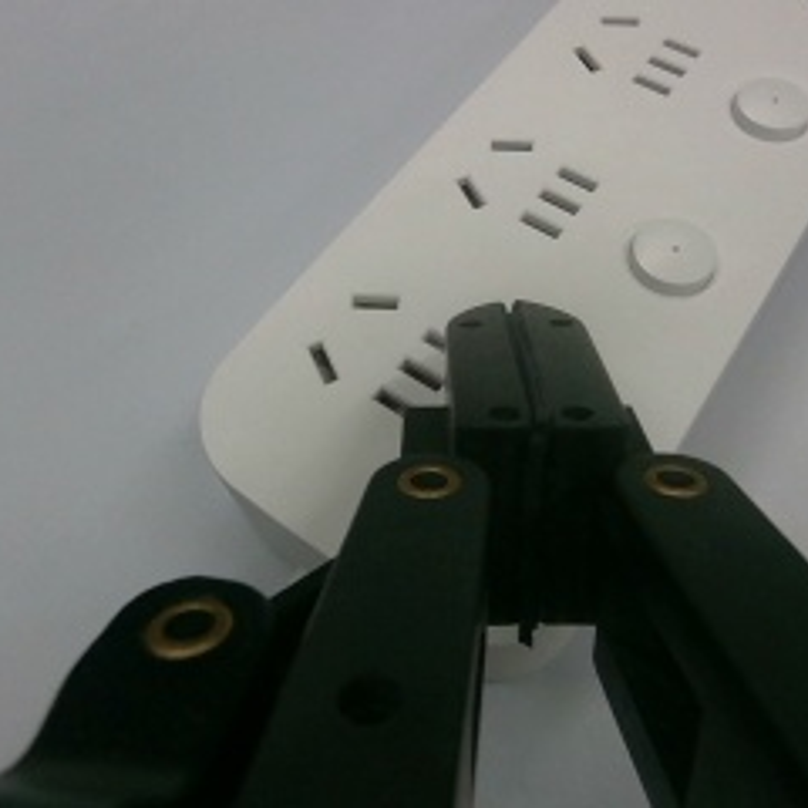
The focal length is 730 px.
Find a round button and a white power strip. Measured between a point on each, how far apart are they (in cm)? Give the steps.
Round button: pixel (671, 247), depth ≈ 12.3 cm
White power strip: pixel (611, 190), depth ≈ 13.2 cm
Offset across the image ≈ 1.5 cm
Depth offset = 13.2 - 12.3 = 0.9 cm
Distance = √(offset across the image² + depth offset²) = √(1.5² + 0.9²) = 1.7 cm
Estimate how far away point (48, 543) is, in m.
0.138
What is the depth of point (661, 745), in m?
0.070
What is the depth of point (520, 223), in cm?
12.9
